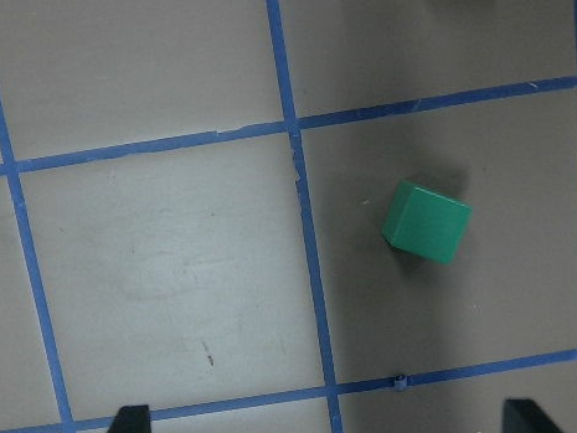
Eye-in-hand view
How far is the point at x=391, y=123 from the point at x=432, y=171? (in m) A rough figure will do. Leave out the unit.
0.05
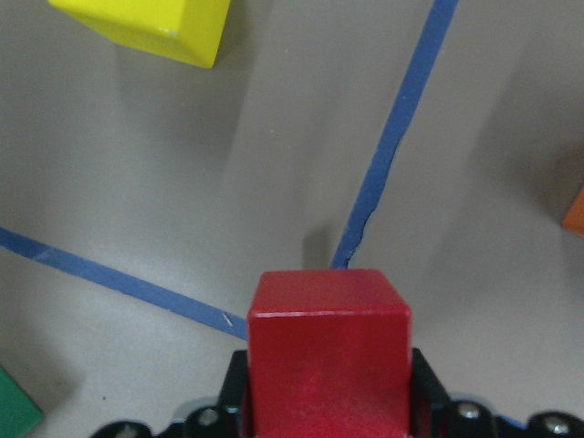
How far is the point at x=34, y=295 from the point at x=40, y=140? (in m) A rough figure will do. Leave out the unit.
0.08
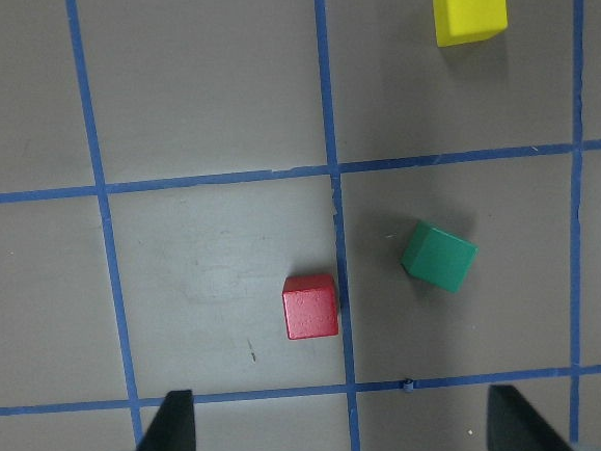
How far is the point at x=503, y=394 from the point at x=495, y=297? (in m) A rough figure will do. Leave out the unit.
0.40
